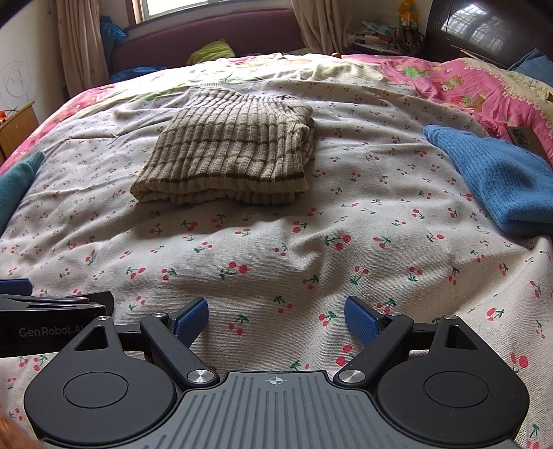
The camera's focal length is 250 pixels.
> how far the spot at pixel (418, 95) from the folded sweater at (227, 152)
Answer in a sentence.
A straight line from the spot at pixel (418, 95) to the folded sweater at (227, 152) would be 0.543 m long.
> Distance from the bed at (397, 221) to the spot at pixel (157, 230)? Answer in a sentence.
The 3D distance between the spot at pixel (157, 230) and the bed at (397, 221) comes to 0.219 m.
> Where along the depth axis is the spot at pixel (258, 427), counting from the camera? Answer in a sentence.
From the viewpoint of this photo, the spot at pixel (258, 427) is 0.041 m away.
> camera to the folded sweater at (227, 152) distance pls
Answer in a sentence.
From the lens, the folded sweater at (227, 152) is about 0.244 m away.
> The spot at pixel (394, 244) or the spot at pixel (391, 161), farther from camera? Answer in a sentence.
As for the spot at pixel (394, 244) and the spot at pixel (391, 161), the farther away is the spot at pixel (391, 161).
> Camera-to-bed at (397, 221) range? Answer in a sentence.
From the lens, the bed at (397, 221) is about 0.195 m away.
